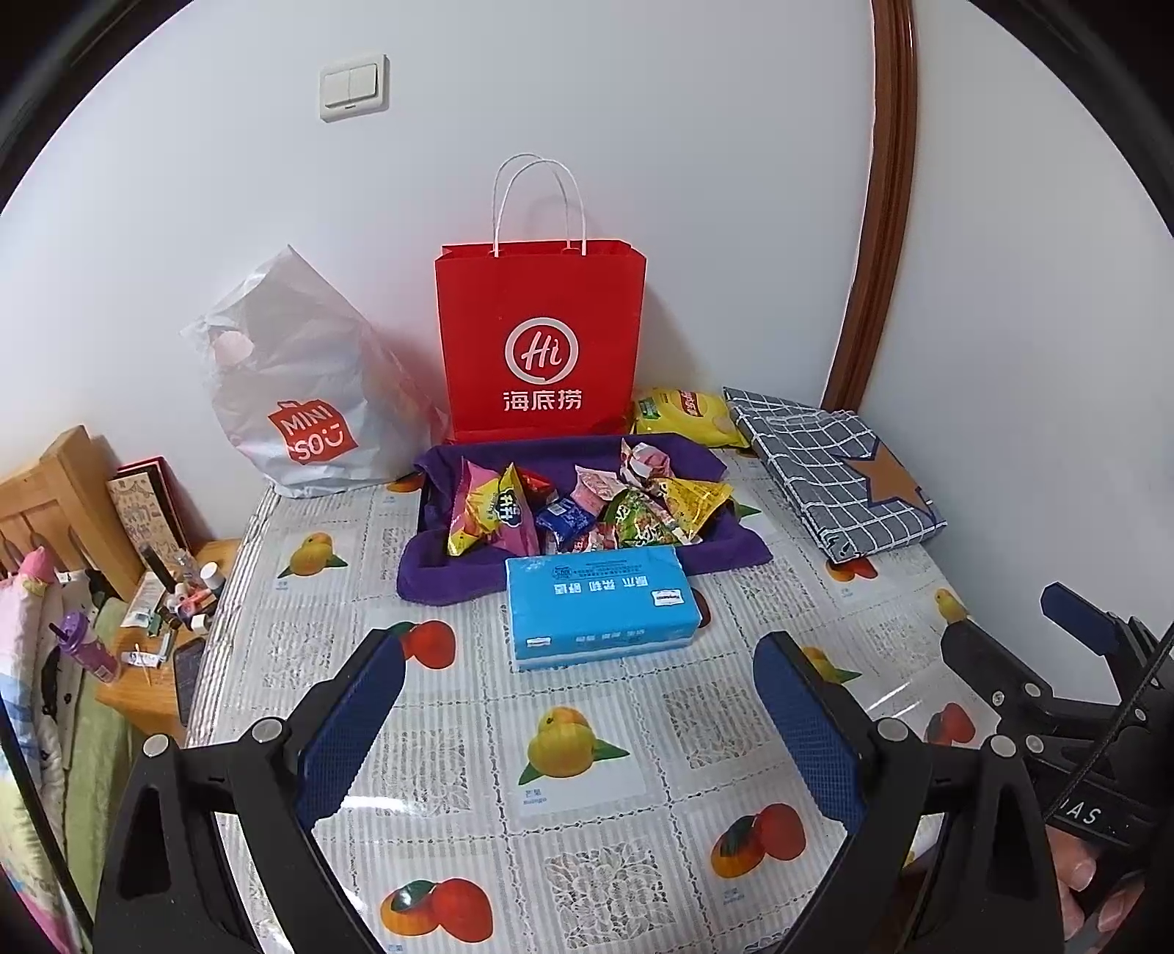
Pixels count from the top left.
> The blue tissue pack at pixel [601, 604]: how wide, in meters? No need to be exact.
0.09
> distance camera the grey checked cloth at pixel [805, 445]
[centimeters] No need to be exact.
63
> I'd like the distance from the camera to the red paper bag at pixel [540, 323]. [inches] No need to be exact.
19
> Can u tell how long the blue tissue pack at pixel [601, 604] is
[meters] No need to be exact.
0.15
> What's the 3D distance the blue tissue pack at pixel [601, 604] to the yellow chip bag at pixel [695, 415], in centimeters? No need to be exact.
38
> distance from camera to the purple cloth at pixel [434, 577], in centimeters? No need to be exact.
40
